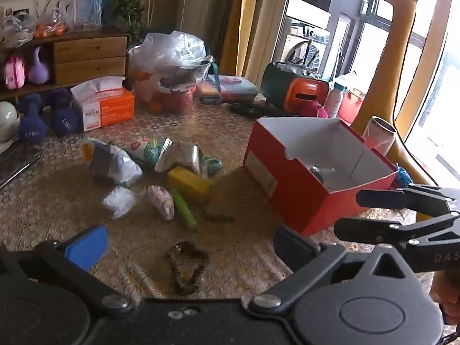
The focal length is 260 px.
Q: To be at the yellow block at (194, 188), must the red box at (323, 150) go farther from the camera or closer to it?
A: closer
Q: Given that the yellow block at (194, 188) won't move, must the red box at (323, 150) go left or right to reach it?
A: left
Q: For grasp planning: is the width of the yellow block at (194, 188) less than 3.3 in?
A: yes
